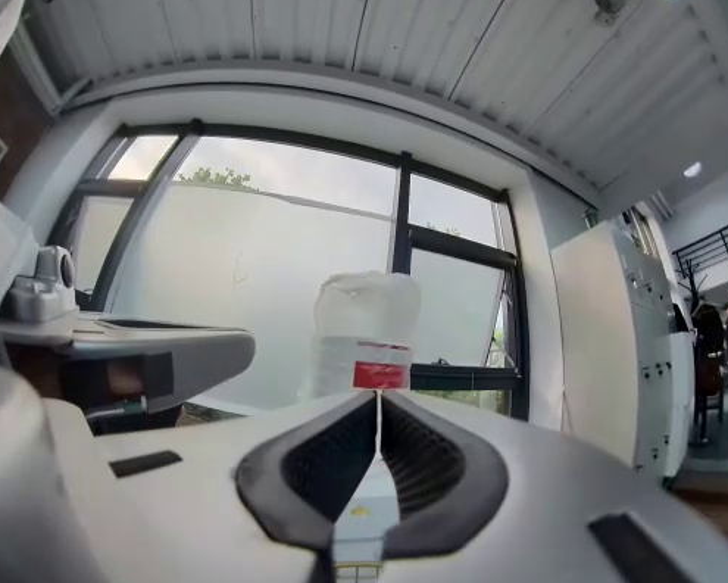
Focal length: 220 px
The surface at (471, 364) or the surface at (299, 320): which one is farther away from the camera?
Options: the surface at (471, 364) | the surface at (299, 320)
the surface at (471, 364)
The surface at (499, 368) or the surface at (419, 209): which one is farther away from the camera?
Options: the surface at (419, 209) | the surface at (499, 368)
the surface at (419, 209)
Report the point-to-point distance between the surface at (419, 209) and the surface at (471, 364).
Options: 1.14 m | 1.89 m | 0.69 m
1.14 m
